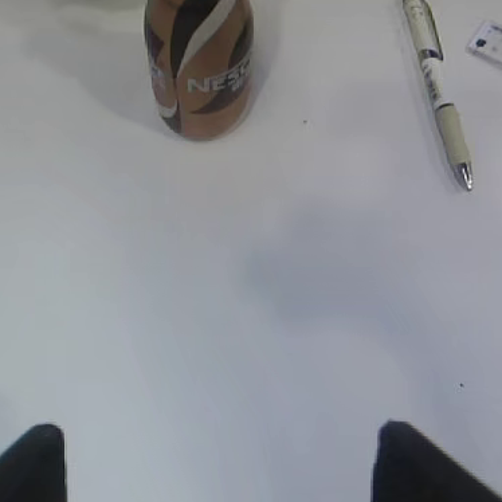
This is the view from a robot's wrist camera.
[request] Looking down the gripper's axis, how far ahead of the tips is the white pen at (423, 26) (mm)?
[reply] That'd be 353 mm.
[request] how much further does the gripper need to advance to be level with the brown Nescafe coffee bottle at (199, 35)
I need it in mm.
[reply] That'd be 231 mm.
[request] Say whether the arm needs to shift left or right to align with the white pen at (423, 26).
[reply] From what I can see, right.
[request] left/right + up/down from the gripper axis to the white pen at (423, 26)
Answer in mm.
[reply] The gripper should go 131 mm to the right and 81 mm up.
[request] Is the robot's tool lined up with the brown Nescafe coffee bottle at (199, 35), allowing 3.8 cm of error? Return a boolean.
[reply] false
